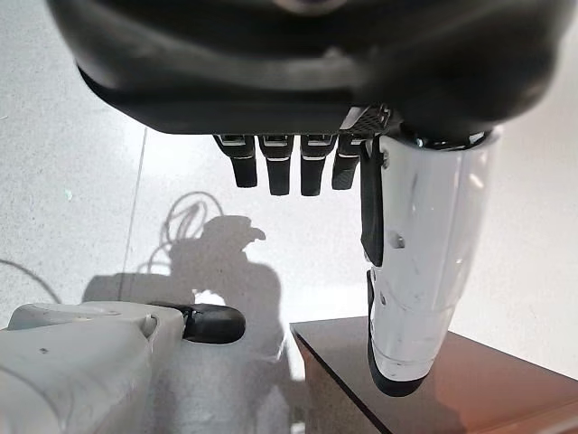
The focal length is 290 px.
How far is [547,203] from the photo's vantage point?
82.0cm

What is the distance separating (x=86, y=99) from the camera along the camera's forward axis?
1.794 ft

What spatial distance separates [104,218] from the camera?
51.4cm

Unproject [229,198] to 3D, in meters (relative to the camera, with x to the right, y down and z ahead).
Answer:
(-0.133, -0.029, 0.583)

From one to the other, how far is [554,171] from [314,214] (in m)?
0.766

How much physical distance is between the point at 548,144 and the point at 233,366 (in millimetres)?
1048

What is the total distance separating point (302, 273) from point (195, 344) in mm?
230

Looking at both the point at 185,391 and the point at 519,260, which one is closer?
the point at 185,391

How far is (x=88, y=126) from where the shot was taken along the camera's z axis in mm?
538

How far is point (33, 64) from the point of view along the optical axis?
0.533 m

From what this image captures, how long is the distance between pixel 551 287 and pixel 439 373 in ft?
2.104

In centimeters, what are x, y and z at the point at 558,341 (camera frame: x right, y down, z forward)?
(66.5, 32.6, 73.7)

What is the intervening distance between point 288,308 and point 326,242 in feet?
0.506

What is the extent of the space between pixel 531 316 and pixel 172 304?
84.0 centimetres

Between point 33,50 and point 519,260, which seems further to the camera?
point 519,260

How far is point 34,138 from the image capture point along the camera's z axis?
20.07 inches

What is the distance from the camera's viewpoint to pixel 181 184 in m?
0.562

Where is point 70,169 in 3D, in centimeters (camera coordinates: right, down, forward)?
(-39.7, -7.6, 51.5)

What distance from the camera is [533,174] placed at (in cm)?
82.6

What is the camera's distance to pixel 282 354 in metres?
0.549

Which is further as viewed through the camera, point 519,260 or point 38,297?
point 519,260
